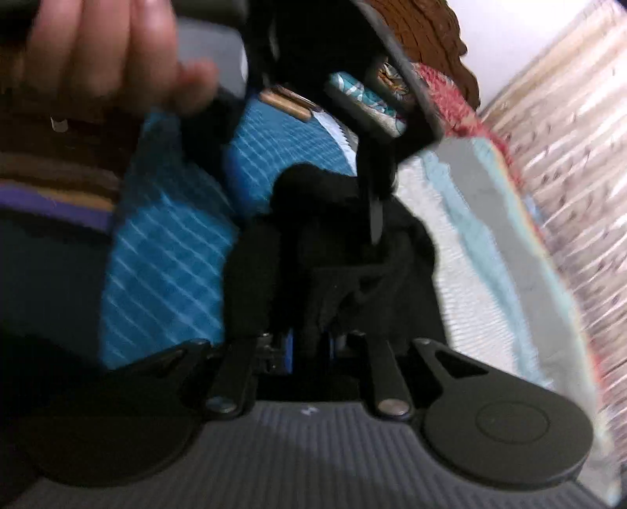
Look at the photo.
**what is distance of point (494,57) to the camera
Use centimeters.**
Estimated at 94.8 centimeters.

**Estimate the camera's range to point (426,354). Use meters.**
0.077 meters.

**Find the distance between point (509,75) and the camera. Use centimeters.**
It's 103.5 centimeters away.

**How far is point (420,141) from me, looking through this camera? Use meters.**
0.149 meters from the camera.

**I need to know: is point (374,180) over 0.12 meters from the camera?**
Yes

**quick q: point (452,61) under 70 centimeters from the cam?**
No

